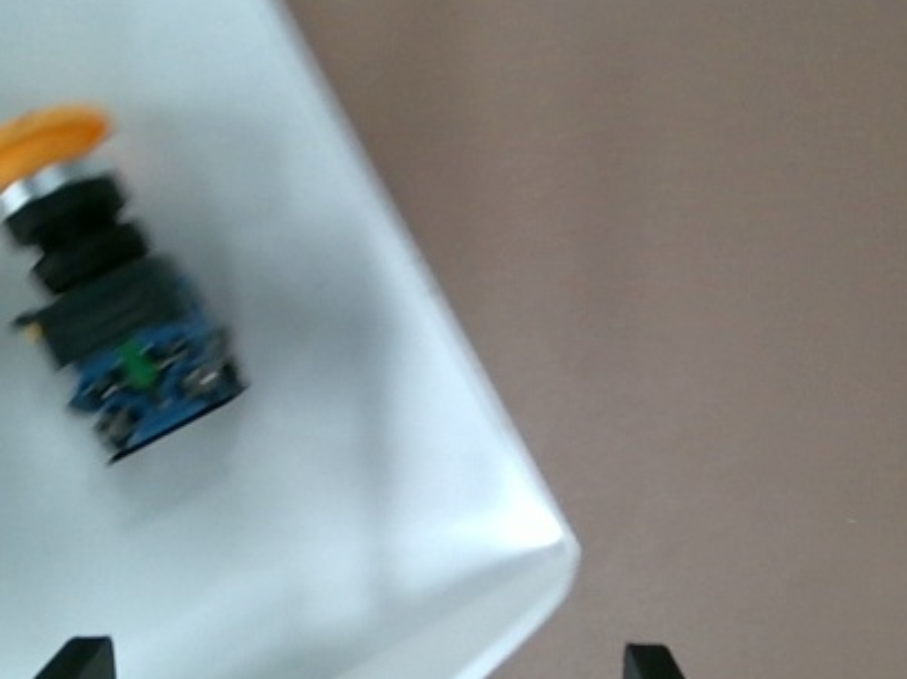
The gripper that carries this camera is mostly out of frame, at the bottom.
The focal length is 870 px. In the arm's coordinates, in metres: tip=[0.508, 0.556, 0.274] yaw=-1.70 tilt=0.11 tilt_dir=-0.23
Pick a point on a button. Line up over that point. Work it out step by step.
Button: at (106, 313)
Spot straight below the gripper: (390, 561)
Error right in the image ≈ -0.064 m
Error up in the image ≈ 0.069 m
Image right, in the arm's axes = (cos(yaw), sin(yaw)) = (cos(-1.70), sin(-1.70)) = (-0.129, -0.992)
Image up, in the arm's axes = (-sin(yaw), cos(yaw)) = (0.992, -0.129)
Move = error right * image right + error up * image up = -0.064 * (-0.129, -0.992) + 0.069 * (0.992, -0.129) = (0.077, 0.055) m
Target = tip + move = (0.508, 0.556) + (0.077, 0.055) = (0.585, 0.611) m
Length of the move = sqrt(0.077^2 + 0.055^2) = 0.095 m
Lined up before the move (within 0.02 m)? 0.095 >= 0.02, so no
